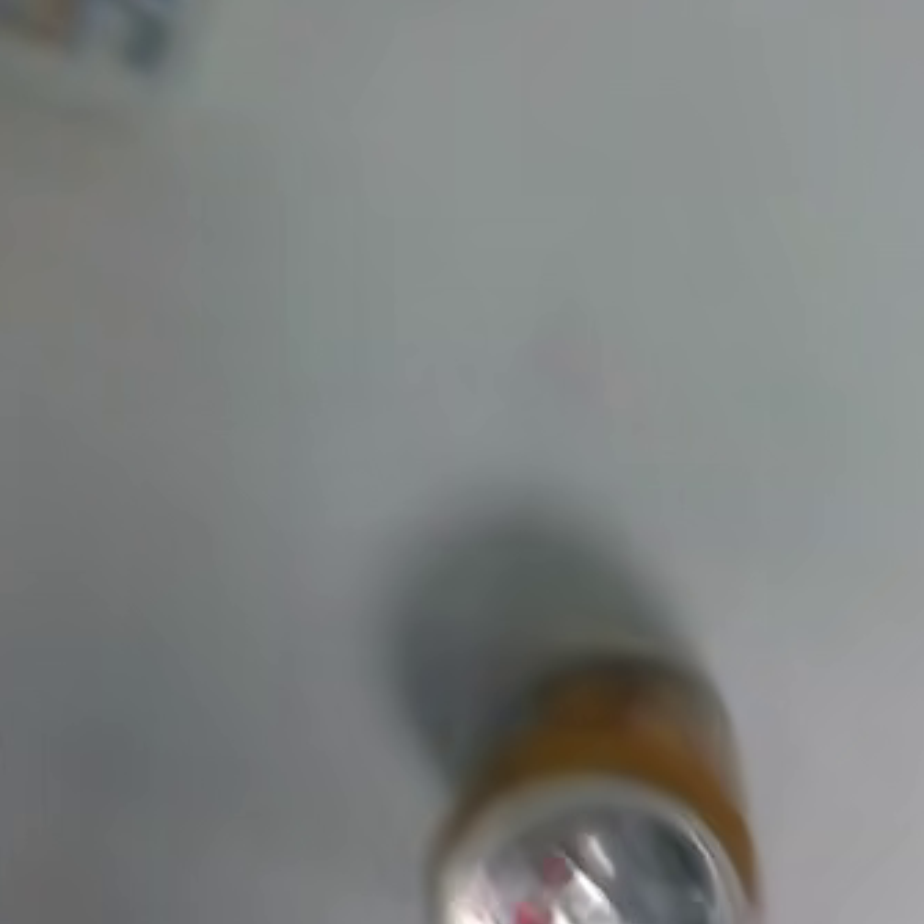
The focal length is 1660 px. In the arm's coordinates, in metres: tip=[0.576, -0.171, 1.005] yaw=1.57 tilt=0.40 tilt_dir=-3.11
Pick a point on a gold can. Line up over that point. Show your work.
Gold can: pixel (591, 853)
Going straight down, the gripper lands at: (659, 482)
Gap right in the image ~ -0.013 m
Gap up in the image ~ -0.060 m
Image right, in the arm's axes = (cos(yaw), sin(yaw)) = (cos(1.57), sin(1.57)) = (0.001, 1.000)
Image up, in the arm's axes = (-sin(yaw), cos(yaw)) = (-1.000, 0.001)
Move = gap right * image right + gap up * image up = -0.013 * (0.001, 1.000) + (-0.060) * (-1.000, 0.001) = (0.060, -0.013) m
New position = tip + move = (0.576, -0.171) + (0.060, -0.013) = (0.636, -0.184) m
Distance to move = sqrt(0.060**2 + (-0.013)**2) = 0.061 m
Lined up before moving (within 0.02 m)? 0.061 >= 0.02, so no
